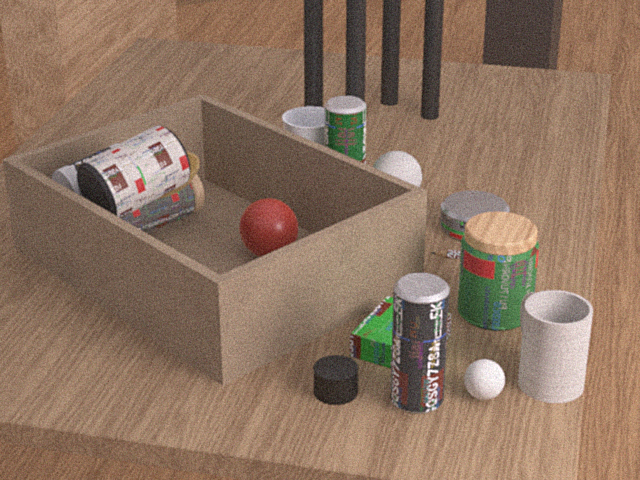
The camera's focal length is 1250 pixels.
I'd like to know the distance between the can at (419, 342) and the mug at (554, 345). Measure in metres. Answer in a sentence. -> The can at (419, 342) and the mug at (554, 345) are 0.14 metres apart.
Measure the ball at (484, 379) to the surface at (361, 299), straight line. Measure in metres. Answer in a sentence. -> From the ball at (484, 379) to the surface at (361, 299) it is 0.21 metres.
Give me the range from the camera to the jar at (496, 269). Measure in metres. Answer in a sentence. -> From the lens, the jar at (496, 269) is about 1.32 metres away.
